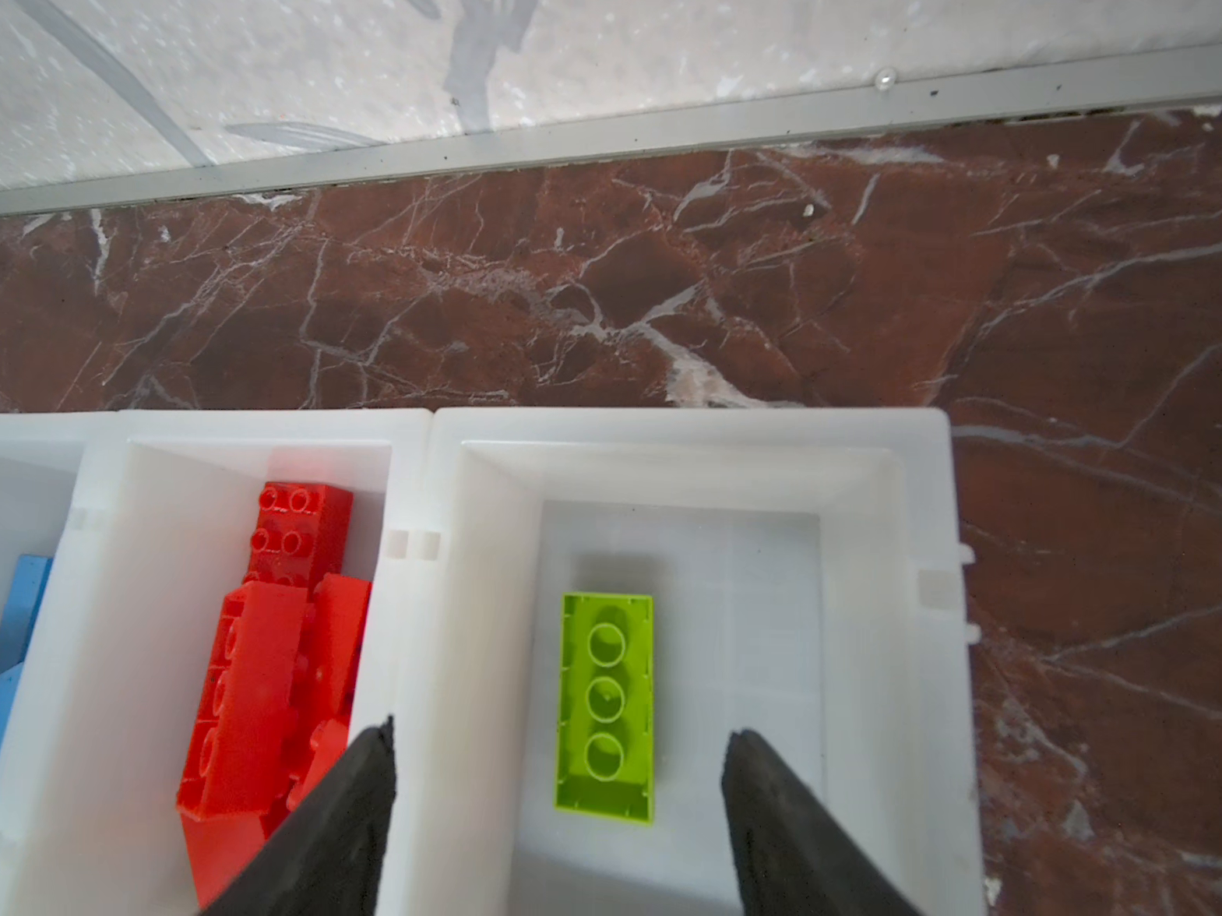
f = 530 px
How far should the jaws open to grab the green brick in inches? About 1.2 in.
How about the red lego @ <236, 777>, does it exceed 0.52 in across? Yes.
